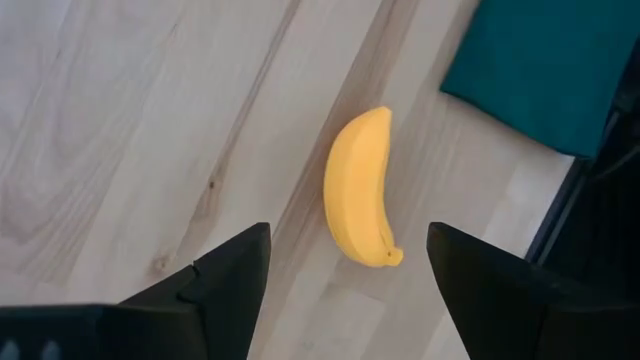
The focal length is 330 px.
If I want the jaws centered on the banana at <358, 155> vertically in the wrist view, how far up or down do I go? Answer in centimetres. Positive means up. 0.9
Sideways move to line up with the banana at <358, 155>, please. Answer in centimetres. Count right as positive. 0.9
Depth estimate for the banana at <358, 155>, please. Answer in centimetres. 17.9
